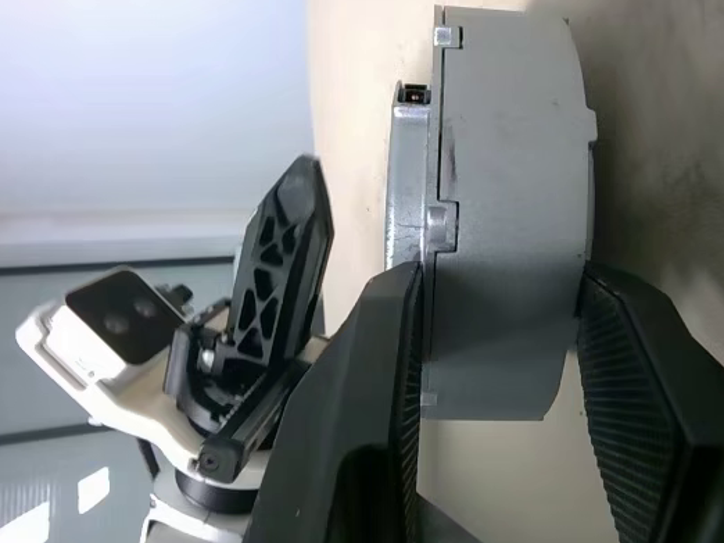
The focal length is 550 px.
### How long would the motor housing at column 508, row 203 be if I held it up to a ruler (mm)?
The estimated length of the motor housing at column 508, row 203 is 75 mm.

